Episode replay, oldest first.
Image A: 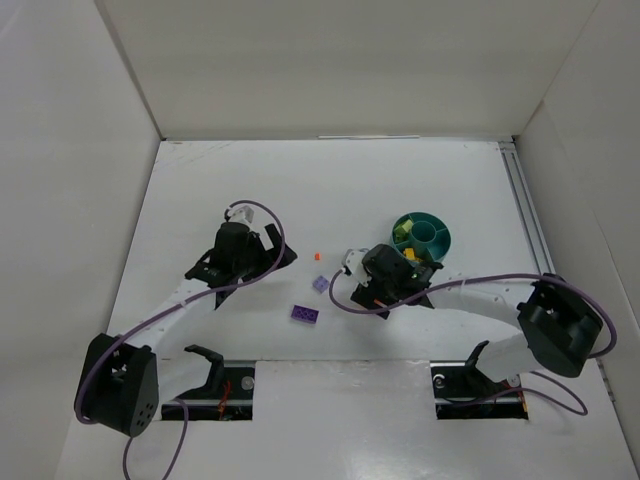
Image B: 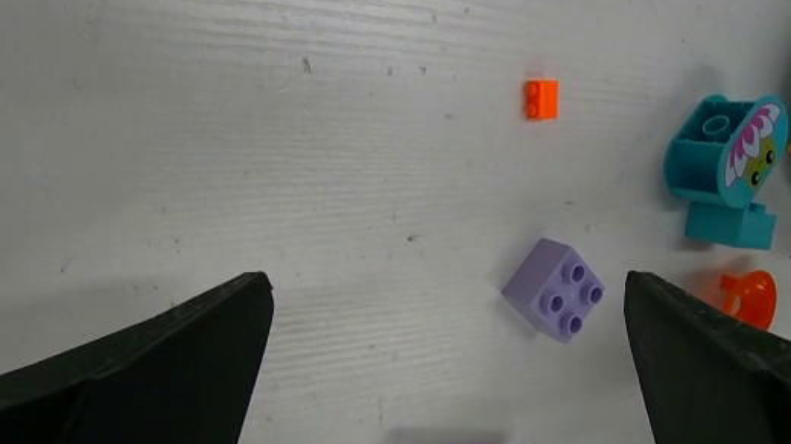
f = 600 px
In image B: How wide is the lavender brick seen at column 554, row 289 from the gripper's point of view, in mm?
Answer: About 38 mm.
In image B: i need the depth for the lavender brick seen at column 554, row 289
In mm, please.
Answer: About 247 mm.
